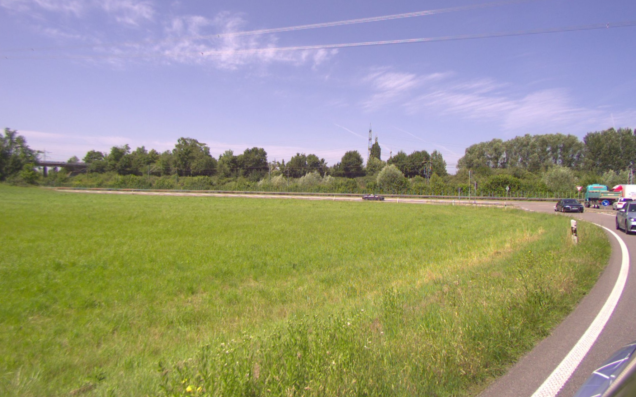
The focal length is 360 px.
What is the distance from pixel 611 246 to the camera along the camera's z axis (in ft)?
36.5

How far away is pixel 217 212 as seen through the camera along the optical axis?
3073cm

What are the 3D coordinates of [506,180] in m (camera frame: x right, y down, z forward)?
(40.06, -3.61, 75.49)

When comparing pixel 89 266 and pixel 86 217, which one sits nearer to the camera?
pixel 89 266

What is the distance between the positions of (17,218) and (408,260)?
2525 cm

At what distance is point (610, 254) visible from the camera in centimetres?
959

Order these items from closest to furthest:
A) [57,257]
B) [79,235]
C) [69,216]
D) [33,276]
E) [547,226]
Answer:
[33,276] < [57,257] < [79,235] < [547,226] < [69,216]

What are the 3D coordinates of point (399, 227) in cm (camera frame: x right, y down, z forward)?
(497, 170, 2174)

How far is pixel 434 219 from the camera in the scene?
93.8 feet

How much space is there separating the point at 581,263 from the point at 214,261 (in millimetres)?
10032

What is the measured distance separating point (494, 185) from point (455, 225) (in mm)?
59097

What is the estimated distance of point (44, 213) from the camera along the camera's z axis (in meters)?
26.5

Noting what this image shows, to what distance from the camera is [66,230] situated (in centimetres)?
1886

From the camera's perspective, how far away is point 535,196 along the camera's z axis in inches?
2822

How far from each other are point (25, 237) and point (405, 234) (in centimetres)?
1782

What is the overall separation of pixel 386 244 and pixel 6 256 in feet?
46.7

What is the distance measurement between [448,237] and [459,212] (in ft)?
69.7

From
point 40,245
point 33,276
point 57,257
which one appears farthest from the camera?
point 40,245

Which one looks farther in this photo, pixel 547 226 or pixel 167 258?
pixel 547 226

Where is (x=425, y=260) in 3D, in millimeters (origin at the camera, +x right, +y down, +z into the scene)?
(3780, 2101, 12486)

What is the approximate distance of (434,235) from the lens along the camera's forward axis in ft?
63.0

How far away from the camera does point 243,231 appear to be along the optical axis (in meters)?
19.2

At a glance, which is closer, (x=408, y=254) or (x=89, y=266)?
(x=89, y=266)
